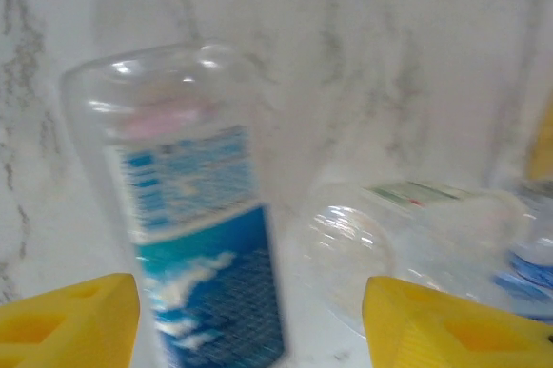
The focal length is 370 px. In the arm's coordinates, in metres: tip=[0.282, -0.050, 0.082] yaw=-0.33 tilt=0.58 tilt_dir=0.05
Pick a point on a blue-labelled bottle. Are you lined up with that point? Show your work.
Blue-labelled bottle: at (196, 265)
Going straight down, the gripper lands at: (213, 254)
Offset right in the image ≈ -0.006 m
Offset up in the image ≈ -0.002 m
Image right, in the arm's axes = (cos(yaw), sin(yaw)) = (cos(-0.33), sin(-0.33)) = (0.946, -0.324)
Image up, in the arm's axes = (-sin(yaw), cos(yaw)) = (0.324, 0.946)
Move = offset right * image right + offset up * image up = -0.006 * (0.946, -0.324) + (-0.002) * (0.324, 0.946) = (-0.006, 0.000) m
Goal = tip + move = (0.282, -0.050) + (-0.006, 0.000) = (0.276, -0.050) m
Distance to move = sqrt((-0.006)^2 + 0.000^2) = 0.006 m
Lined up (within 0.02 m)? 0.006 < 0.02, so yes
